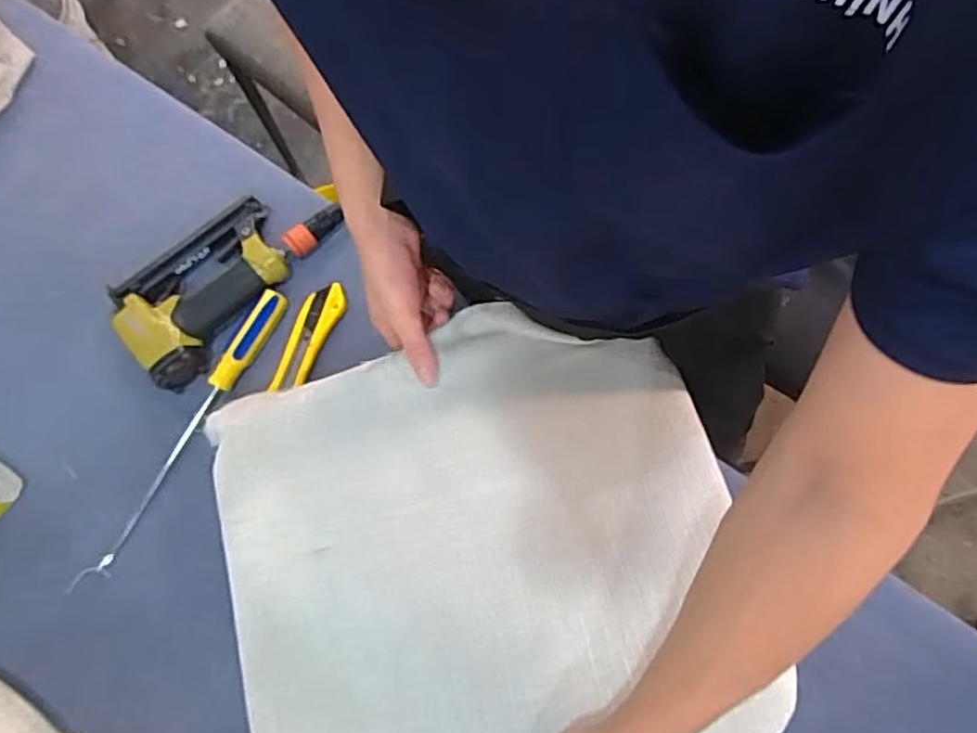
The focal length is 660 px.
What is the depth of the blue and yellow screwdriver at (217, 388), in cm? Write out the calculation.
Edges: (279, 291), (96, 572)
True span parallel to the image plane ≈ 33.6 cm
Span in the image = √((279 − 96)² + (572 − 291)²) = 335 px
Depth = focal length × true span ÷ span in the image = 660 × 33.6 ÷ 335 = 66.2 cm
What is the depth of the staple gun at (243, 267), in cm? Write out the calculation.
Edges: (130, 354), (331, 201)
True span parallel to the image plane ≈ 27.2 cm
Span in the image = √((331 − 130)² + (354 − 201)²) = 253 px
Depth = focal length × true span ÷ span in the image = 660 × 27.2 ÷ 253 = 71.0 cm
